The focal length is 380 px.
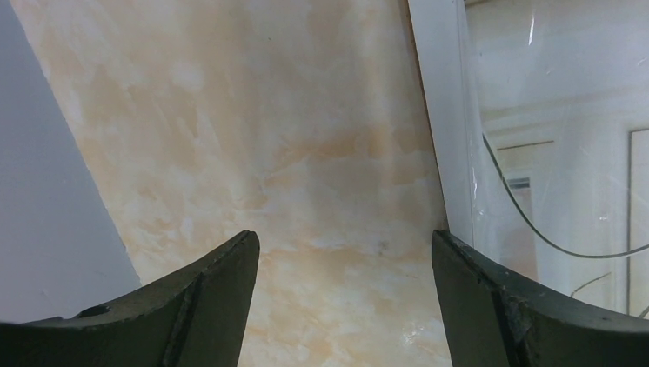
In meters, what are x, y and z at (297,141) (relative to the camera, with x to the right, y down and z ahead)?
(-0.011, -0.017, 0.156)

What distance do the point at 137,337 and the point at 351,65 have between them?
0.350ft

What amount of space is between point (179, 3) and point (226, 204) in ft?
0.290

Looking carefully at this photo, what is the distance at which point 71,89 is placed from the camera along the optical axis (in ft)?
0.637

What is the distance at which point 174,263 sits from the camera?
0.217 meters

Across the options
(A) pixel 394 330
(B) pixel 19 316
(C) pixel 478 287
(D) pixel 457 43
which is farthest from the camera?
(B) pixel 19 316

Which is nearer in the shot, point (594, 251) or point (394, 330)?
point (594, 251)

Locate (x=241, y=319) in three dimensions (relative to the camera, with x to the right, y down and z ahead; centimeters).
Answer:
(-2.7, 4.5, 12.4)

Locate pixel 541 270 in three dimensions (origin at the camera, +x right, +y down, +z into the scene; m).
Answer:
(0.081, 0.032, 0.135)

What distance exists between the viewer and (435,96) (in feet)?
0.415

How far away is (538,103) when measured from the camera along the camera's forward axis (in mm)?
115

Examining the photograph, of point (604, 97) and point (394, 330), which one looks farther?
point (394, 330)

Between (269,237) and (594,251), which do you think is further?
(269,237)

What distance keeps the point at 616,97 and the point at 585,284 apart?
2.66 inches

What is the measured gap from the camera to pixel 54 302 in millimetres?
241

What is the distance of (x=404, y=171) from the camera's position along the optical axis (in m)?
0.142

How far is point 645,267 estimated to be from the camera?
0.395ft

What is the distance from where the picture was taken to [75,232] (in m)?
0.240

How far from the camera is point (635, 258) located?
0.396ft

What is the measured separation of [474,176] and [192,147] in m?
0.125

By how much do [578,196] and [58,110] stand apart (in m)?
0.243

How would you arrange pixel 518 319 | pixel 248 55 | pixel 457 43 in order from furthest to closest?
1. pixel 248 55
2. pixel 457 43
3. pixel 518 319

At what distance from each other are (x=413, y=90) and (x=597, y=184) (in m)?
0.067
